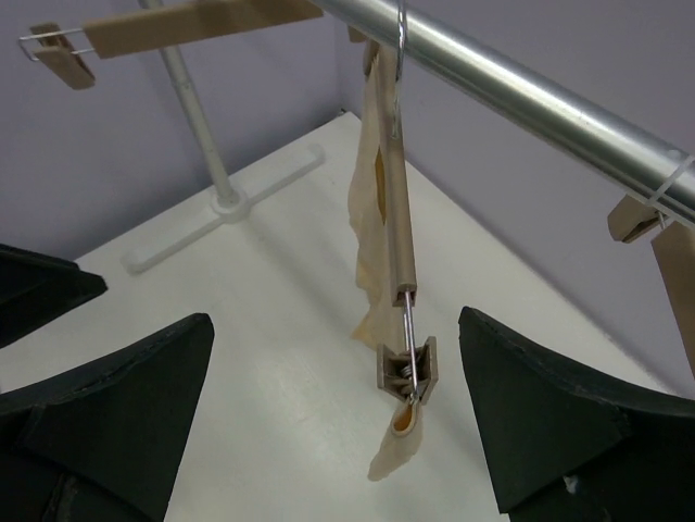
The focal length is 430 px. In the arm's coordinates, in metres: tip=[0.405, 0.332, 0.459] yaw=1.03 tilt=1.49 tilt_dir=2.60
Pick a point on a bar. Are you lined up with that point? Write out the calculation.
Bar: at (633, 158)
Going straight down, the gripper lands at: (348, 491)
Gap right in the image ≈ 0.105 m
Gap up in the image ≈ 0.046 m
Image right, in the arm's axes = (cos(yaw), sin(yaw)) = (cos(1.03), sin(1.03)) = (0.515, 0.857)
Image up, in the arm's axes = (-sin(yaw), cos(yaw)) = (-0.857, 0.515)
Move = gap right × image right + gap up × image up = 0.105 × (0.515, 0.857) + 0.046 × (-0.857, 0.515) = (0.015, 0.114) m
Target = tip + move = (0.405, 0.332) + (0.015, 0.114) = (0.420, 0.446) m
Distance to move = √(0.015² + 0.114²) = 0.115 m
Lined up (within 0.02 m)? 0.115 ≥ 0.02, so no
